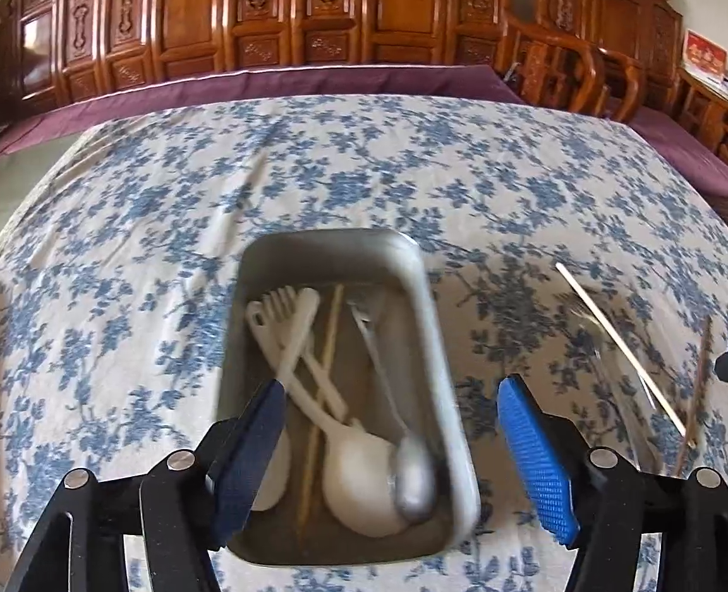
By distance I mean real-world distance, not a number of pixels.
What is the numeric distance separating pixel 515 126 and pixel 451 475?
0.524 m

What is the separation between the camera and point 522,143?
1.603 feet

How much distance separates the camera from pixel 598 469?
0.222 ft

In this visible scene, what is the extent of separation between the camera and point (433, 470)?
19.5 cm

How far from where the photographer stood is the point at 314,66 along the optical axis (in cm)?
101.9

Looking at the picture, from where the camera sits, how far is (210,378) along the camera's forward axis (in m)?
0.249

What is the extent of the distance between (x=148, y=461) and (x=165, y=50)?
130.1 centimetres

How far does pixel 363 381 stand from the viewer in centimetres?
25.0

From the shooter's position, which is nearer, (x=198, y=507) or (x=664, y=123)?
(x=198, y=507)

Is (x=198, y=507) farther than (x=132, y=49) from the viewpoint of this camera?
No

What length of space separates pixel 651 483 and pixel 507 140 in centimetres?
52.2

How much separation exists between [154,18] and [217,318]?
126.1 centimetres

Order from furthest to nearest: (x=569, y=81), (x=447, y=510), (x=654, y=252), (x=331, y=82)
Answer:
1. (x=331, y=82)
2. (x=569, y=81)
3. (x=654, y=252)
4. (x=447, y=510)

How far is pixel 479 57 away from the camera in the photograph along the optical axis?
1056mm

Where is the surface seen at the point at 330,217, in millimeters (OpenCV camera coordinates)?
(-32, -73, 362)

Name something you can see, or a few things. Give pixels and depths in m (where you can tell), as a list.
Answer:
- floral tablecloth (141, 245): 0.333 m
- metal tray (431, 358)

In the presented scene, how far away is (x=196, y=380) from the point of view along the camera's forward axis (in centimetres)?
24.8

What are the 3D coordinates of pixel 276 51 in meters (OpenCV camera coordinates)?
(-0.290, -0.761, 1.027)
